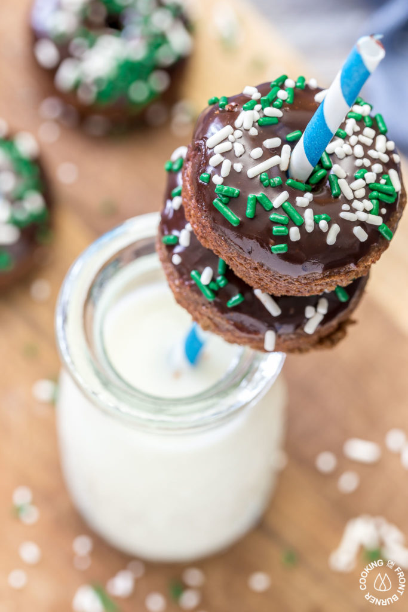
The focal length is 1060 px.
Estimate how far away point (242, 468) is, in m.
0.361
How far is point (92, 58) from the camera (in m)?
0.446
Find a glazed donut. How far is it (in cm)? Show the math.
Position in the image: (238, 297)
Edge pixels: (157, 240), (335, 343)
Size in the image = √((335 - 157)² + (343 - 240)²) = 206 px
Physical size ≈ 5.4 cm
Distance = focal length · physical size / size in the image = 1060 · 5.4 / 206 = 27.8 cm
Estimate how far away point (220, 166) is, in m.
0.254
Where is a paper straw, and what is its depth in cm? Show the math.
Position in the image: (335, 106)
Edge pixels: (292, 177), (378, 34)
Size in the image = √((378 - 292)² + (177 - 34)²) = 167 px
Physical size ≈ 3.7 cm
Distance = focal length · physical size / size in the image = 1060 · 3.7 / 167 = 23.5 cm
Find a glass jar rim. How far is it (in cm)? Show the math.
Position in the image: (131, 397)
Edge pixels: (65, 279), (226, 416)
Size in the image = √((226 - 65)² + (416 - 279)²) = 211 px
Physical size ≈ 6.4 cm
Distance = focal length · physical size / size in the image = 1060 · 6.4 / 211 = 32.2 cm
